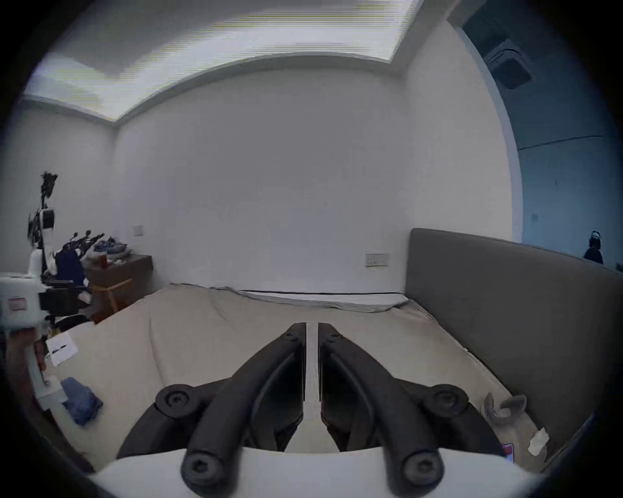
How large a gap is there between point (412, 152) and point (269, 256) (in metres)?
1.33

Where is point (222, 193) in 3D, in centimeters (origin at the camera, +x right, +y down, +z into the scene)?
(-67.1, -42.1, 125.1)

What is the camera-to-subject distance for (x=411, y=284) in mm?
1204

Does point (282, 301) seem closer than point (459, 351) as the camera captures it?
No

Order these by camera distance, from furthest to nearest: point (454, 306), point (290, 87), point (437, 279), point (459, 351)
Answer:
point (290, 87)
point (437, 279)
point (454, 306)
point (459, 351)

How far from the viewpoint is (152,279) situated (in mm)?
1397

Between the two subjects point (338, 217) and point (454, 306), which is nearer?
point (454, 306)

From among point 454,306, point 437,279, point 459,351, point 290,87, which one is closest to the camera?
point 459,351

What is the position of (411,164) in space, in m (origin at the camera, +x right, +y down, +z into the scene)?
(0.739, -0.629, 1.147)

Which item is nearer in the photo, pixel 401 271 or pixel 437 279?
pixel 437 279

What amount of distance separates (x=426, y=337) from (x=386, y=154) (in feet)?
3.94

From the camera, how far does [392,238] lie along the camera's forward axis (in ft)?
4.14

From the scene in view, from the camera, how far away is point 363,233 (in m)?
1.27

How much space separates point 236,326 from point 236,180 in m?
1.00

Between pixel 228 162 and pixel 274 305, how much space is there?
1.09 m

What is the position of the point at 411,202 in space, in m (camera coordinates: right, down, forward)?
(0.736, -0.346, 1.203)

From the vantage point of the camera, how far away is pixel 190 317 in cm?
87.5

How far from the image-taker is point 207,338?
72.3 centimetres

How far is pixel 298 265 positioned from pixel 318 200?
481 mm

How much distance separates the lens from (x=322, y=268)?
4.330 feet

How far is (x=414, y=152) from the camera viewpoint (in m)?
1.12

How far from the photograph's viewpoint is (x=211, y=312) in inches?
38.26

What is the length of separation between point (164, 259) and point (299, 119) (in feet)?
5.44
